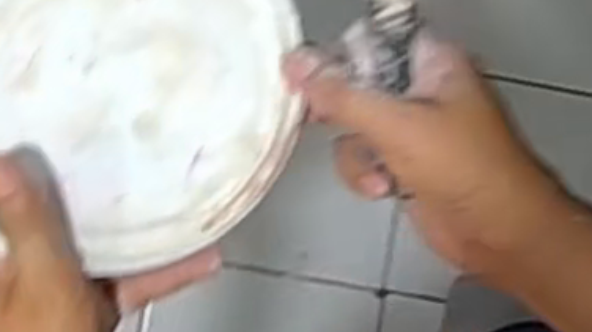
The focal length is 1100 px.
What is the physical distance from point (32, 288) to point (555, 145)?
1.134 meters

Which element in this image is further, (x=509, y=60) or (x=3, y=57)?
(x=509, y=60)

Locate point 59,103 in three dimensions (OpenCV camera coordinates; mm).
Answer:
(-105, -28, 480)

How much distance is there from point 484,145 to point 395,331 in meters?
1.002

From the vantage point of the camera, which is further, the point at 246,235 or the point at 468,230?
the point at 246,235

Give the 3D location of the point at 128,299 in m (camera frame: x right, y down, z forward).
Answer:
(-0.076, 0.061, 0.500)

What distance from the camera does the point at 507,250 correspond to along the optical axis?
1.554 ft

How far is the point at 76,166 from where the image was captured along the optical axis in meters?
0.475

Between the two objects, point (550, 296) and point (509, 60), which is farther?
point (509, 60)

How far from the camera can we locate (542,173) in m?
0.476

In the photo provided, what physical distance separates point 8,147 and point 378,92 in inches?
6.39

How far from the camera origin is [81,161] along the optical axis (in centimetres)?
47.6

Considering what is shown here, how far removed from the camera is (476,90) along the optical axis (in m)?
0.482

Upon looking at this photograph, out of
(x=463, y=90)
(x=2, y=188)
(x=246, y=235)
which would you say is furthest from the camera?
(x=246, y=235)

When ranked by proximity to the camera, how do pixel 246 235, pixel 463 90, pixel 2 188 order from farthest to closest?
pixel 246 235, pixel 463 90, pixel 2 188

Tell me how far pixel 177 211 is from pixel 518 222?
0.147m

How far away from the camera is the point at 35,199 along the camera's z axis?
1.446ft

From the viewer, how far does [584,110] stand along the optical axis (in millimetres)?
1487

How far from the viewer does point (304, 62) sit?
488 mm

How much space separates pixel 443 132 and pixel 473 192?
1.12 inches

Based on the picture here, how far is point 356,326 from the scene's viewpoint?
4.755ft

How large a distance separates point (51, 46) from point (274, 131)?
0.107 m

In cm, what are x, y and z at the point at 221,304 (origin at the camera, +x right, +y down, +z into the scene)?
(-9.7, 17.9, 142.6)
